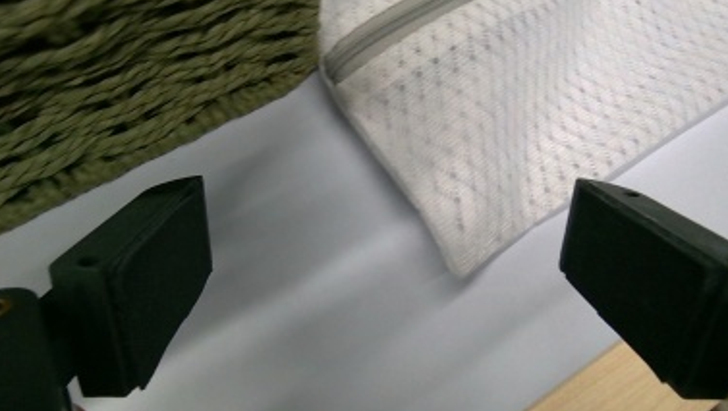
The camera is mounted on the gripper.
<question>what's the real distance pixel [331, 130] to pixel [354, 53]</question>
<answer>That's roughly 2.8 centimetres.</answer>
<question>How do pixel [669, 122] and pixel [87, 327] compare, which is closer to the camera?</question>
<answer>That's pixel [87, 327].</answer>
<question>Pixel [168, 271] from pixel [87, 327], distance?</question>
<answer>1.7 centimetres or so.</answer>
